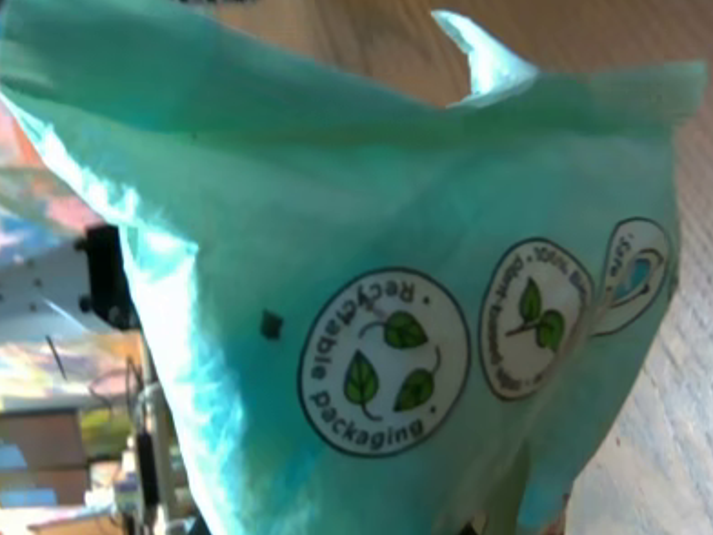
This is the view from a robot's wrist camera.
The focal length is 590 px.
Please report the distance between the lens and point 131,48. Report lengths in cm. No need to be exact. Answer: 7
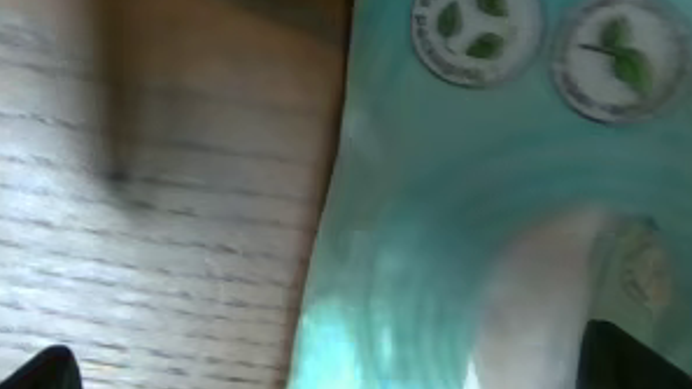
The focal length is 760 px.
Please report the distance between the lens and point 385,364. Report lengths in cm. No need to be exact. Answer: 12
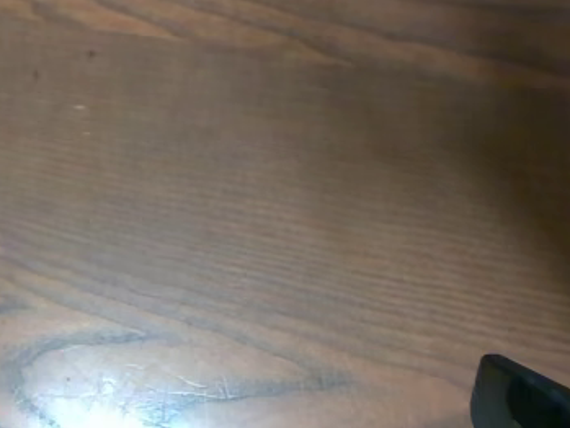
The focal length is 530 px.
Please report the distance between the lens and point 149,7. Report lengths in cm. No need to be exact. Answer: 33
